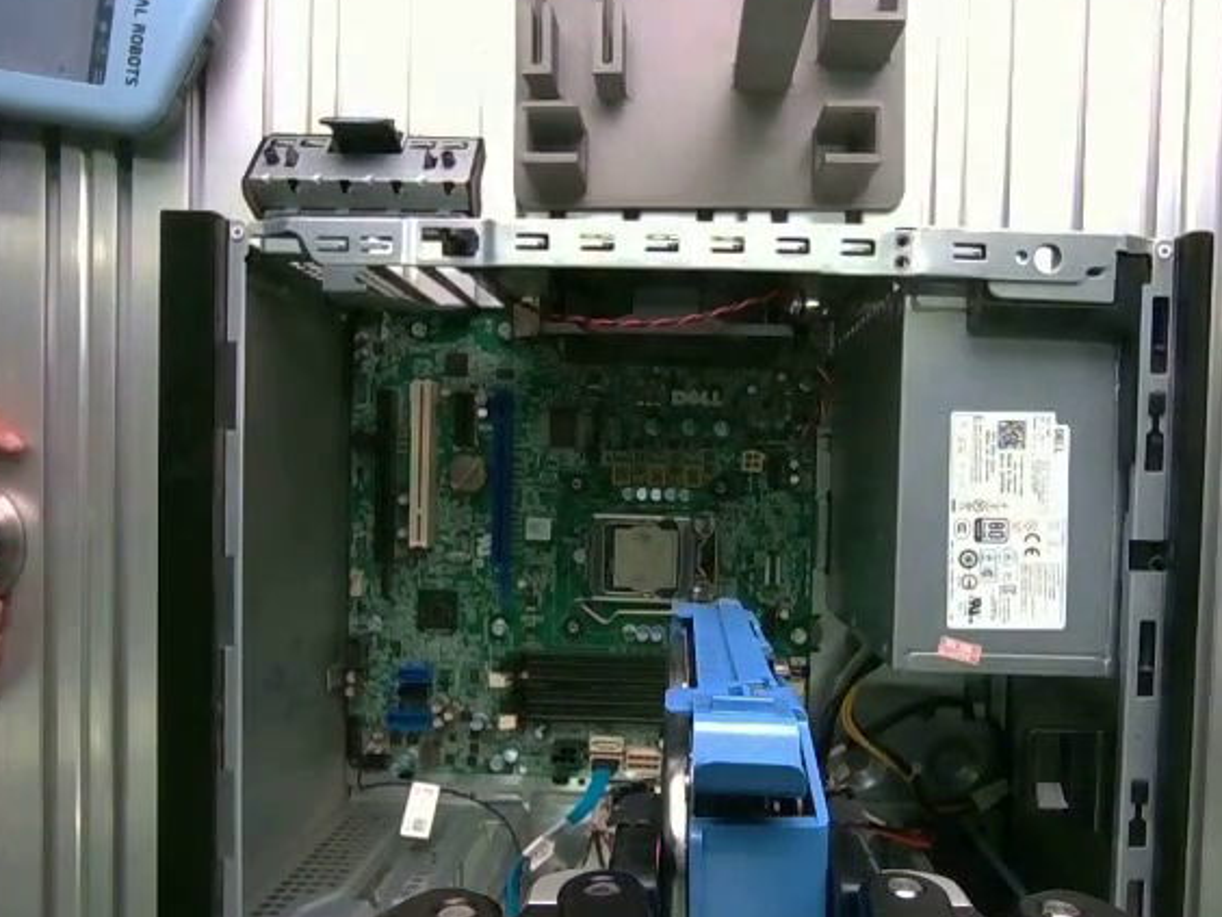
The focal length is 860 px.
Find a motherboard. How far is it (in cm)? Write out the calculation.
Position in the image: (555, 486)
Edge pixels: (353, 539), (814, 556)
Span in pixels = sqrt((814 - 353)^2 + (556 - 539)^2) = 461 px
Real span: about 24.1 cm
Distance from the camera = focal length * real span / span in pixels = 860 * 24.1 / 461 = 45.0 cm
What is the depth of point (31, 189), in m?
0.464
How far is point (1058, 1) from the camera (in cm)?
45.6
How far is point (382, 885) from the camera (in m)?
0.364
